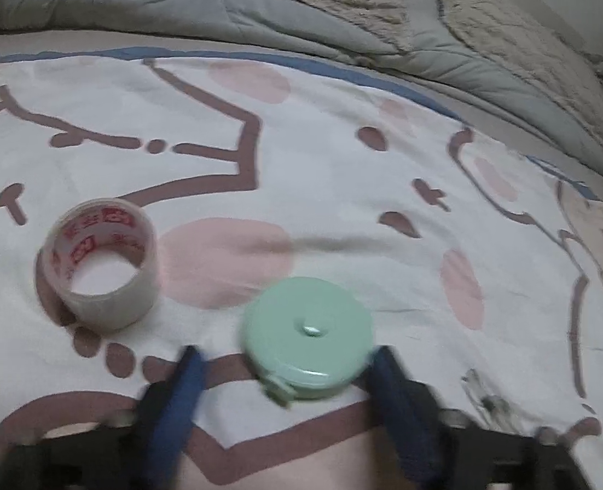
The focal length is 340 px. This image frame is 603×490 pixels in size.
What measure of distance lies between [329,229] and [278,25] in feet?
1.425

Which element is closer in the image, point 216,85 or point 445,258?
point 445,258

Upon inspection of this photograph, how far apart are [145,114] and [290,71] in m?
0.122

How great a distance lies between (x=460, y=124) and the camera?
0.276 m

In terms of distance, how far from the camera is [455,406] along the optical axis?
0.379 ft

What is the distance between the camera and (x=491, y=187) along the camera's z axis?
0.813 ft

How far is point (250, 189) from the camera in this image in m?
0.173

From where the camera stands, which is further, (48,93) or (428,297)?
(48,93)

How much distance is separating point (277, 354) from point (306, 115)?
6.87 inches

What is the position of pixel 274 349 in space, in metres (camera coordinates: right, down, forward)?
(-0.009, 0.036, 0.112)

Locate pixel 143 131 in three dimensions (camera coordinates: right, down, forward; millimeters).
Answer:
(-96, -71, 183)

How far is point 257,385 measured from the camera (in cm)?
10.7

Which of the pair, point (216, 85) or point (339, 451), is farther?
point (216, 85)

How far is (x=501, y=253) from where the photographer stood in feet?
0.646

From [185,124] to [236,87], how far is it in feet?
0.185

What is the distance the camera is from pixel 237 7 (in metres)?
0.418

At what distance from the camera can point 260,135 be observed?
20.5 centimetres
